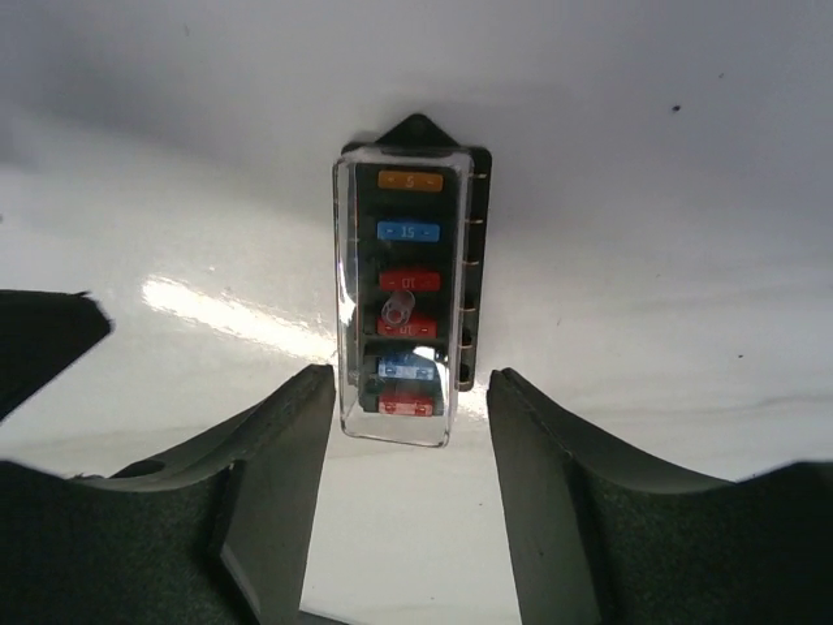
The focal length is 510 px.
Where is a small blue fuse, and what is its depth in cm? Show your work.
Pixel: (388, 231)
Opposite edges: (377, 230), (438, 233)
Apparent size = sqrt((438 - 377)^2 + (233 - 230)^2) = 61 px
Physical size ≈ 1.9 cm
Depth = focal length * physical size / apparent size = 510 * 1.9 / 61 = 15.9 cm
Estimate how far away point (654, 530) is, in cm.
5.0
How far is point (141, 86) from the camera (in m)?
0.177
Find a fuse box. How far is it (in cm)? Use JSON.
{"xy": [411, 189], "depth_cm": 15.6}
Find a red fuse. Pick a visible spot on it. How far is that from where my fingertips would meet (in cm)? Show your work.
Where the fingertips would meet: pixel (400, 378), depth ≈ 14.9 cm
Red fuse: pixel (418, 280), depth ≈ 16.4 cm
Ahead = object depth - fingertip depth = 16.4 - 14.9 = 1.5 cm
Right of the fingertips ≈ 0.5 cm
Down from the fingertips ≈ -2.9 cm
Straight-line distance = sqrt(ahead^2 + right^2 + down^2) = sqrt(1.5^2 + 0.5^2 + (-2.9)^2) = 3.3 cm
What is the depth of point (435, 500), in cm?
23.9
